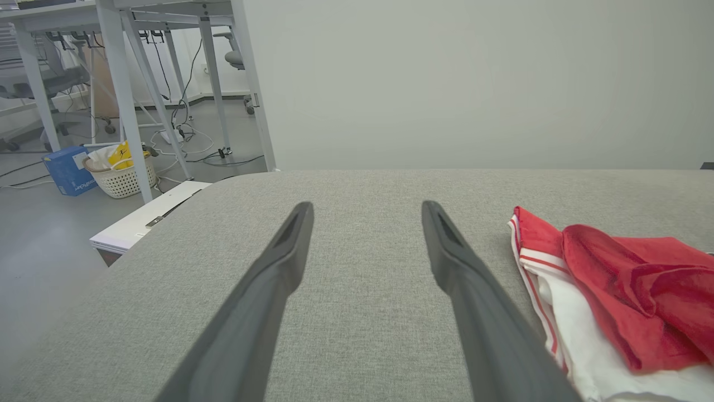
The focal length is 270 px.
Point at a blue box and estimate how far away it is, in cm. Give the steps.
Position in the image: (73, 179)
Endpoints: (62, 149), (79, 194)
Size in pixels = sqrt((79 - 62)^2 + (194 - 149)^2) = 48 px
Physical size ≈ 22.5 cm
Distance from the camera = focal length * physical size / size in pixels = 270 * 22.5 / 48 = 126.6 cm
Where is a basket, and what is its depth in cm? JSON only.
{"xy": [117, 182], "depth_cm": 121.3}
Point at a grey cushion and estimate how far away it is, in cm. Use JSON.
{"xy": [368, 348], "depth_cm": 21.2}
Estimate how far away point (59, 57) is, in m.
1.775
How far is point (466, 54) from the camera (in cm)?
58.6
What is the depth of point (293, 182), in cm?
46.4
